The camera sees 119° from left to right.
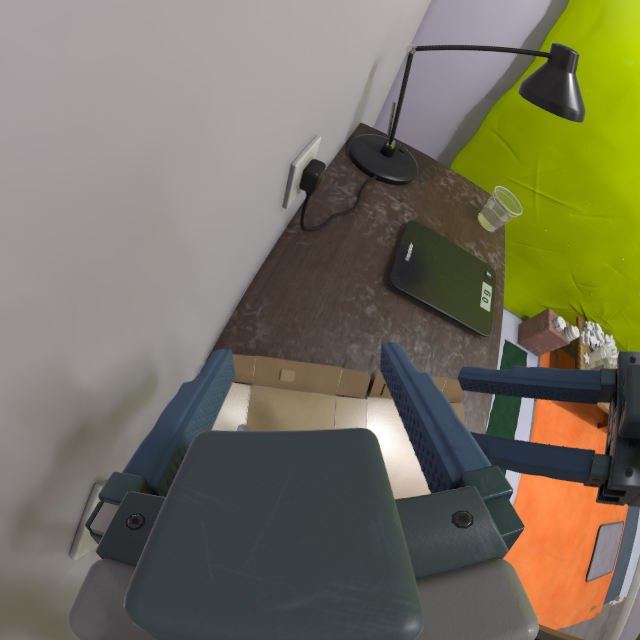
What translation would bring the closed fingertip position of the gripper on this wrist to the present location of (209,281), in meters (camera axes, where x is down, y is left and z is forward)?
(-0.059, 0.100, 0.118)

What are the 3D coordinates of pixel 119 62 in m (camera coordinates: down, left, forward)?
(-0.090, 0.070, 0.065)

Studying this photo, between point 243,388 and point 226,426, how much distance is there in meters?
0.06

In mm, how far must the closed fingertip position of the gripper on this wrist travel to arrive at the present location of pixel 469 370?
113

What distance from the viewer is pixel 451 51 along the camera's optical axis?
2.378 ft

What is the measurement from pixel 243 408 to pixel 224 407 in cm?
2.5

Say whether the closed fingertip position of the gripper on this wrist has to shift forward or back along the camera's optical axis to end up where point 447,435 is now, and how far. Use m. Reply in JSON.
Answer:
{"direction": "back", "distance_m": 0.080}

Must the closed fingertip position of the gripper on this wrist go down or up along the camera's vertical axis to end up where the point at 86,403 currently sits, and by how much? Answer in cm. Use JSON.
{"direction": "down", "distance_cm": 2.9}

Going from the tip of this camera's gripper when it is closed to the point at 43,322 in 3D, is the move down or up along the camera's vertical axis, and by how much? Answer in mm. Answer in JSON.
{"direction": "up", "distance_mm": 21}

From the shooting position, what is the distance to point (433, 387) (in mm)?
116

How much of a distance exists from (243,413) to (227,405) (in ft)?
0.08

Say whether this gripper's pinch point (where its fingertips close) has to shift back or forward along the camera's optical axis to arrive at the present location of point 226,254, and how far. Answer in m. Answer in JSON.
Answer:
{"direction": "forward", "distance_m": 0.129}

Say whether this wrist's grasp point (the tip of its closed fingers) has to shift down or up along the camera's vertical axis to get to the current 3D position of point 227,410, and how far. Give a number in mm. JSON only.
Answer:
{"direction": "down", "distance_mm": 92}

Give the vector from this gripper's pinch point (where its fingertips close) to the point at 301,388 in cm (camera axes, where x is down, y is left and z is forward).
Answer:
(6.9, 1.7, 23.6)

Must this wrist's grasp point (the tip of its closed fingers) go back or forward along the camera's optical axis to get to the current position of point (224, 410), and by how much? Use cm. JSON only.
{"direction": "forward", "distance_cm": 19.8}

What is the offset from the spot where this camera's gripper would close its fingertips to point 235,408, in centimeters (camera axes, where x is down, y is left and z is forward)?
(9.1, 10.0, 20.6)

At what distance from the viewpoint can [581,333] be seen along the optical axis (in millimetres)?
1245

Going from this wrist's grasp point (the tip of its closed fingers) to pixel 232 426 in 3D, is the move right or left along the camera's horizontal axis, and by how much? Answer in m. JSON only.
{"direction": "left", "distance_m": 0.103}

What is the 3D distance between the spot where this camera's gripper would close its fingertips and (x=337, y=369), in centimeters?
23.8

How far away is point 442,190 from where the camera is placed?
0.65m
